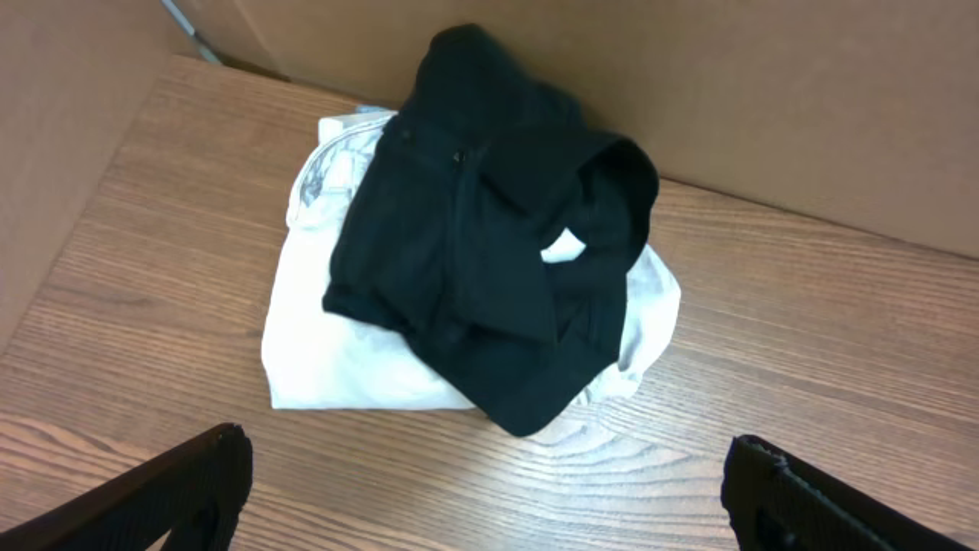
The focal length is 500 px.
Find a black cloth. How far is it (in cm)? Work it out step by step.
Pixel: (491, 175)
Edge pixels: (376, 151), (623, 316)
Apparent size = √((623 - 376)² + (316 - 151)²) = 297 px
True size ≈ 21.3 cm
Depth = focal length × true size / apparent size = 500 × 21.3 / 297 = 35.9 cm
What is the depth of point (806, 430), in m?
0.438
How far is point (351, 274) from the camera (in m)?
0.325
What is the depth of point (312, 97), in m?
0.525
